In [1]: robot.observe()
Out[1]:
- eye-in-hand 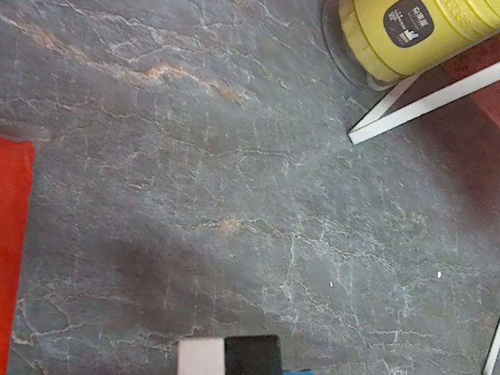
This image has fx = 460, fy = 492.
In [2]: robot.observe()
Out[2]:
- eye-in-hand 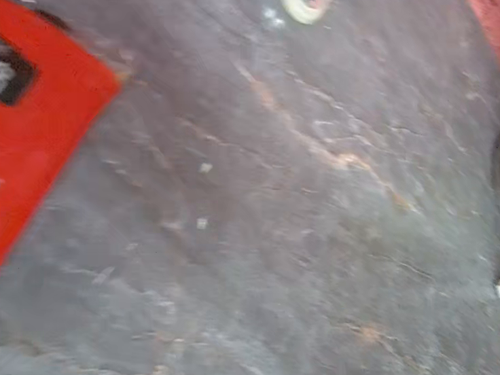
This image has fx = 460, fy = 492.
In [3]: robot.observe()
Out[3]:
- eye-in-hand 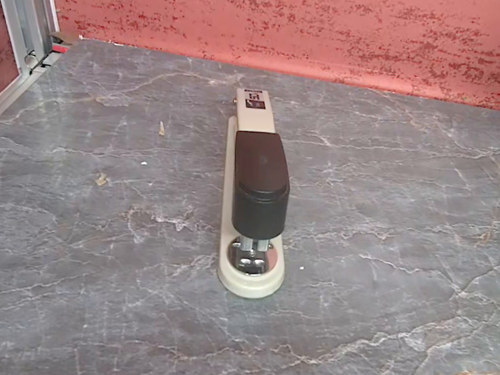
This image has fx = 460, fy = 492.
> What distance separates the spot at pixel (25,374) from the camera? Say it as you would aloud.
Twenty-one centimetres.
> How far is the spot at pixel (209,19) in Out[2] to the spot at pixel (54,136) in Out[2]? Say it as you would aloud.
Thirteen centimetres.
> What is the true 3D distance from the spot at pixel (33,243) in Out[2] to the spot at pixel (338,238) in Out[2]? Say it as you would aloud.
Nineteen centimetres.
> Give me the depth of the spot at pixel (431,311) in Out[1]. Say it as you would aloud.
Forty-six centimetres.
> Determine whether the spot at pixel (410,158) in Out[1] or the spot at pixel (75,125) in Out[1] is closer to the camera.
The spot at pixel (75,125) in Out[1].
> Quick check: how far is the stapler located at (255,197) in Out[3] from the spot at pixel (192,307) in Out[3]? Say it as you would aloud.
Seven centimetres.
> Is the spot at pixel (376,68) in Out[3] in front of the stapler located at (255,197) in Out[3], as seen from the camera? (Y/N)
N.
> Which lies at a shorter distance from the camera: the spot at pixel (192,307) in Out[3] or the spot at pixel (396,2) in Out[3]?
The spot at pixel (192,307) in Out[3].
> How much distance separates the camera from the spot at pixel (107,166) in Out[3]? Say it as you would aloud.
Thirty-one centimetres.
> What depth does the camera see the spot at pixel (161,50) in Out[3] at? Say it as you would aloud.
Forty-four centimetres.
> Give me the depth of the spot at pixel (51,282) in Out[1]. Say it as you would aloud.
Twenty-five centimetres.
